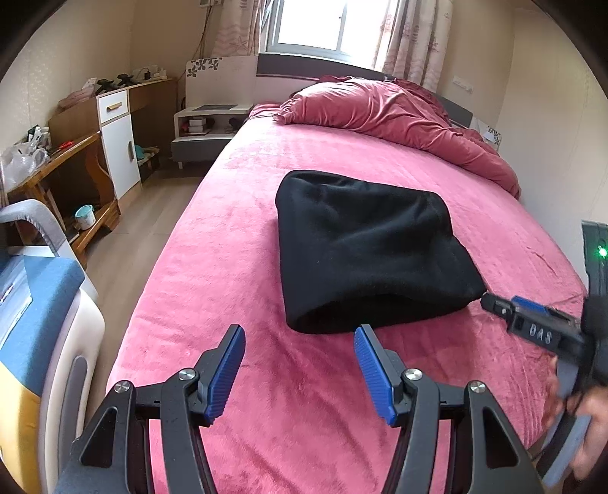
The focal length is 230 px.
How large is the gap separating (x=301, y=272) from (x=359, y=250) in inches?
3.10

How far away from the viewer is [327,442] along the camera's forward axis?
0.560 feet

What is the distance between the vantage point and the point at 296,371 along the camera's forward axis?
0.221 m

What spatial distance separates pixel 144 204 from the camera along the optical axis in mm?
1172

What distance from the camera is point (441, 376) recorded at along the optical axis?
0.740 ft

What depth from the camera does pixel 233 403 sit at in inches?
7.42

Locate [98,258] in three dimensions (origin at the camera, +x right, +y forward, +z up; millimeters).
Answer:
(-979, 836, 29)

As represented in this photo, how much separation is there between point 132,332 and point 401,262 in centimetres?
33.3

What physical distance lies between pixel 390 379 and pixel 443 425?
0.225 meters

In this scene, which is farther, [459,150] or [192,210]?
[459,150]

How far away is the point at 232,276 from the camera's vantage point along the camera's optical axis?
29.6 cm

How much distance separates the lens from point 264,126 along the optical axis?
0.861 metres

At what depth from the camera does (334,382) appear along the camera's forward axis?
21.4cm

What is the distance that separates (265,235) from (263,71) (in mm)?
1608

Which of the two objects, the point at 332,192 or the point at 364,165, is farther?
the point at 364,165

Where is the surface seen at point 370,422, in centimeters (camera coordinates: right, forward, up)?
(7.2, 18.6, -15.7)
